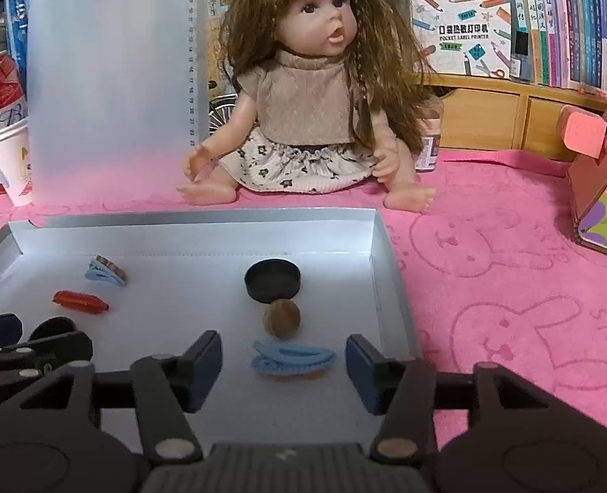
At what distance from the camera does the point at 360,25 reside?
27.6 cm

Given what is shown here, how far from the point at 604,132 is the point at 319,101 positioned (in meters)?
0.246

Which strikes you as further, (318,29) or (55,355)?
(318,29)

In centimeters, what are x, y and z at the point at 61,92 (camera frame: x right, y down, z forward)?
(-25.7, -16.7, 32.3)

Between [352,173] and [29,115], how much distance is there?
359 mm

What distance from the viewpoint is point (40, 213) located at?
33.5 cm

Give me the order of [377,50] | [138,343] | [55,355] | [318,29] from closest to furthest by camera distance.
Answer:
[55,355] < [138,343] < [318,29] < [377,50]

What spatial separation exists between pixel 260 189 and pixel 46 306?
195 mm

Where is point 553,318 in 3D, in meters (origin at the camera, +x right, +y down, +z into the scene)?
(0.153, 0.044, 0.193)

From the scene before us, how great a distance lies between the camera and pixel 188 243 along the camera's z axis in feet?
0.813

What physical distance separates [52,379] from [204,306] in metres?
0.141

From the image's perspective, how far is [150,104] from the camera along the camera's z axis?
0.326m

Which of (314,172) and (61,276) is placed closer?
(61,276)

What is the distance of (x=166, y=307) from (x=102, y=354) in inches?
1.89

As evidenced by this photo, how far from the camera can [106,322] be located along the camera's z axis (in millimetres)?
201

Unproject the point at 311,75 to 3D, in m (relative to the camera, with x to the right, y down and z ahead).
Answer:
(0.007, -0.141, 0.293)

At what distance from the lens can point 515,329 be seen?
19.0cm

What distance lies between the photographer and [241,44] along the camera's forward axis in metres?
0.287

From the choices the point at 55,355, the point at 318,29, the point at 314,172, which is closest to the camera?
the point at 55,355

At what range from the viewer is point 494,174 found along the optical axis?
35.7 centimetres

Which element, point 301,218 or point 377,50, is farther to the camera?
point 377,50

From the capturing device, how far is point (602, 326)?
182 millimetres

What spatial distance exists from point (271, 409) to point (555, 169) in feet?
1.256
